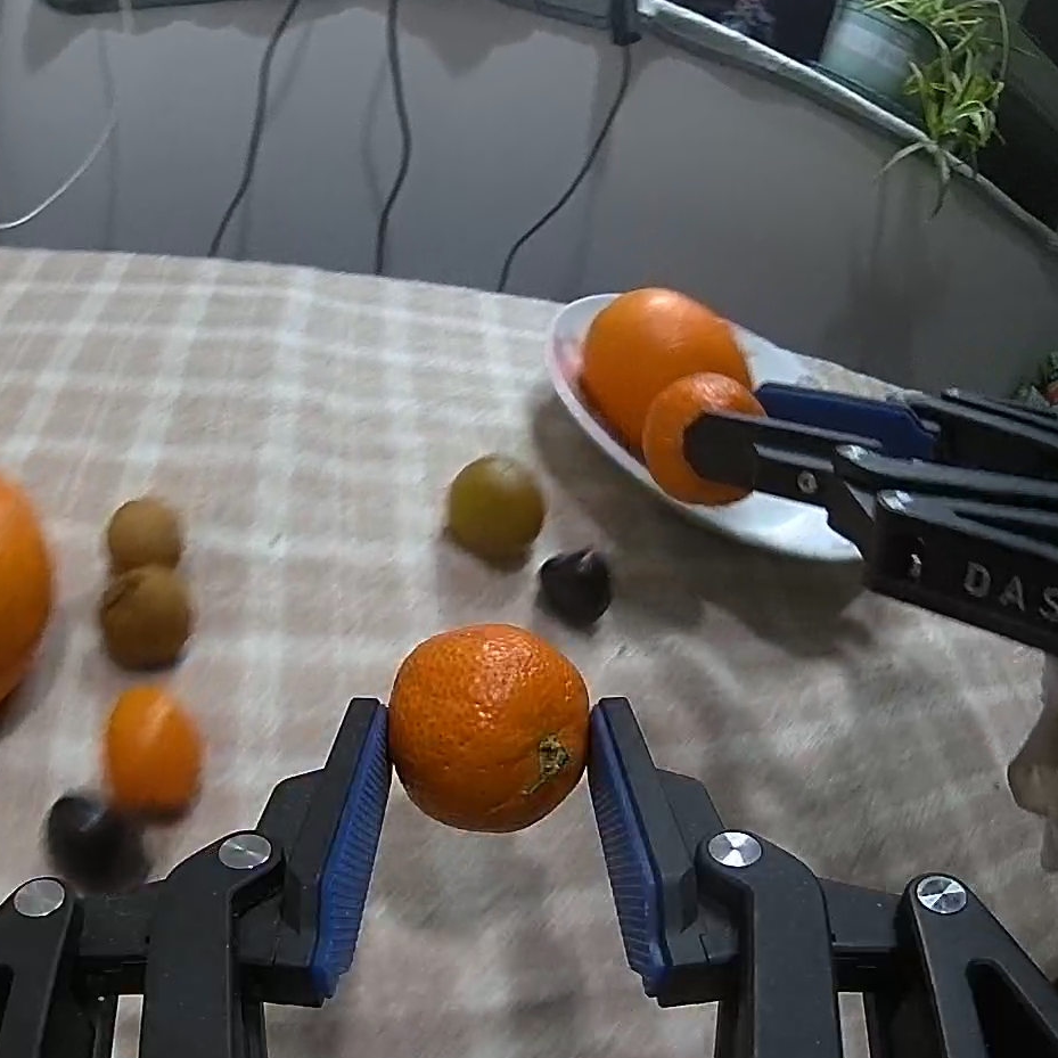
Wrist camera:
Prompt: How wide does the greenish fruit measure (centimetres)? Return JSON.
Response: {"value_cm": 3.4}

Prompt: 8 cm: is the small mandarin wider than that? Return JSON.
Response: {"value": false}

Prompt: What distance separates the kumquat located at (152, 747) from the greenish fruit located at (495, 506) (centimetres)? Return JSON.
Response: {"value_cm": 12.8}

Prompt: In this image, which is closer: the potted plant or the kumquat? Return JSON.
Response: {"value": "kumquat"}

